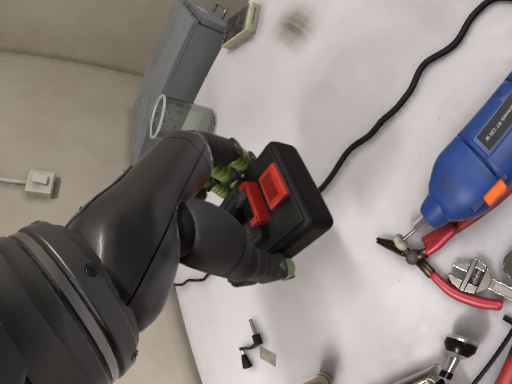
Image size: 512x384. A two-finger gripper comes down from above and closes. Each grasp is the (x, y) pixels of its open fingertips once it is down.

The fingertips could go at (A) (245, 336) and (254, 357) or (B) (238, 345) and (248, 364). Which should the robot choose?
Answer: A

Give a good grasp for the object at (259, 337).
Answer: [[247, 314], [255, 371]]

